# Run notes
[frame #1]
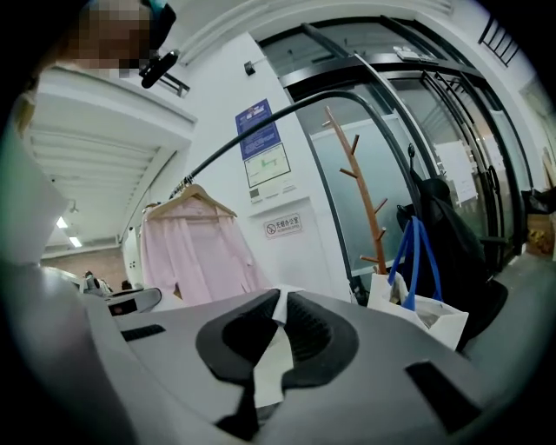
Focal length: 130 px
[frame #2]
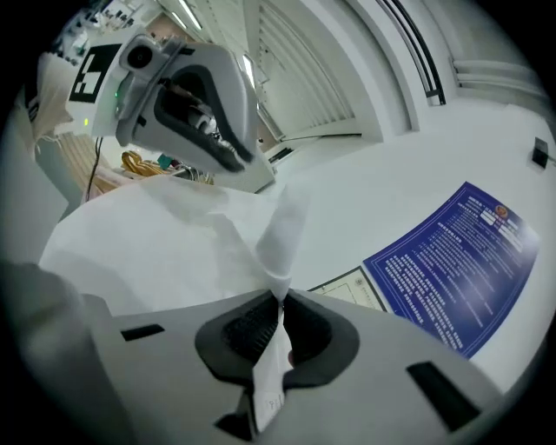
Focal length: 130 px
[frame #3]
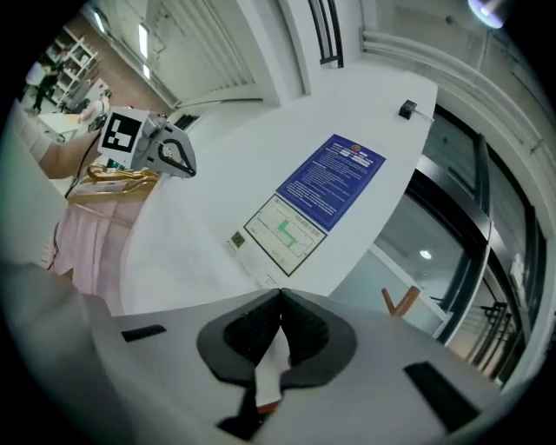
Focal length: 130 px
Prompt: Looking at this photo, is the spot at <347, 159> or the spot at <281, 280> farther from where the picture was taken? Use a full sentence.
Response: Comparing the spot at <347, 159> with the spot at <281, 280>, the object at greater depth is the spot at <347, 159>.

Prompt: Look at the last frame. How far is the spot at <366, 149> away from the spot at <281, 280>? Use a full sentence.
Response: The 3D distance between the spot at <366, 149> and the spot at <281, 280> comes to 27.3 in.

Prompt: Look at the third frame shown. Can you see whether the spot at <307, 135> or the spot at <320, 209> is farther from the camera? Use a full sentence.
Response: Between the spot at <307, 135> and the spot at <320, 209>, the one lying at greater depth is the spot at <307, 135>.

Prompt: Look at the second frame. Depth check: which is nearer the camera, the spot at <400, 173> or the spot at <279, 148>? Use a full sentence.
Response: Of the spot at <279, 148> and the spot at <400, 173>, the one nearer the lens is the spot at <400, 173>.

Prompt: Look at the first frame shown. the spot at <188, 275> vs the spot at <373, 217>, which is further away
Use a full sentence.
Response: Between the spot at <188, 275> and the spot at <373, 217>, the object deeper in the scene is the spot at <373, 217>.

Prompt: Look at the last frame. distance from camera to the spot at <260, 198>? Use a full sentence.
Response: The image puts the spot at <260, 198> at a depth of 23.4 in.

